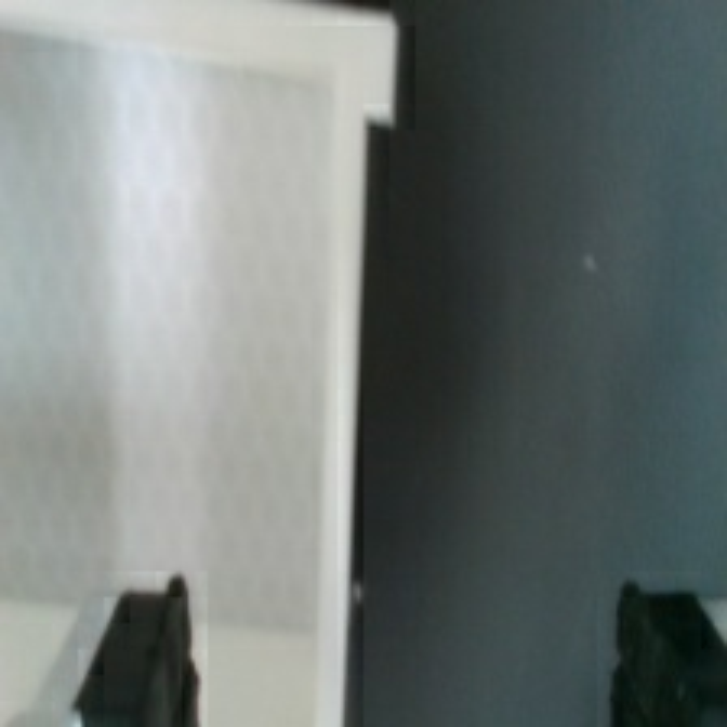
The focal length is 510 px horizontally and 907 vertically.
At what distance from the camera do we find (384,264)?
0.402 ft

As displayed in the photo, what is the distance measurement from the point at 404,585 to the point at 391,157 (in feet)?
0.20

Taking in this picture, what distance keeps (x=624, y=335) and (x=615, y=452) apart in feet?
0.06

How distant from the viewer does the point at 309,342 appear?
12.3 centimetres

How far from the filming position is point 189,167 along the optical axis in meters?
0.12

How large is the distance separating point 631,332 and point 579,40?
0.139 ft

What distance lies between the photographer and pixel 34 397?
122mm

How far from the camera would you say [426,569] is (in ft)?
0.44

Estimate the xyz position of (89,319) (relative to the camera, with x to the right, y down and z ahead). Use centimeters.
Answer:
(-6.5, -0.5, 12.0)

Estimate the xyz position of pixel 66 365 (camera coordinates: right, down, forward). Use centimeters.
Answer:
(-7.1, 0.1, 12.1)

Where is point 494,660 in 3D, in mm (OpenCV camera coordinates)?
(34, 46, 139)

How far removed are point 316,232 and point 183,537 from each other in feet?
0.18

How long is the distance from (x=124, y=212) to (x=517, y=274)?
0.09 m

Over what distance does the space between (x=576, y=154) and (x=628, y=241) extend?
18 millimetres

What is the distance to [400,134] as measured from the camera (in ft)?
0.39

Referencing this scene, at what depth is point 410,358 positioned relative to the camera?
0.414 feet

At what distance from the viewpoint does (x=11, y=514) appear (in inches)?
4.95

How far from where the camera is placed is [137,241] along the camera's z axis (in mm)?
118
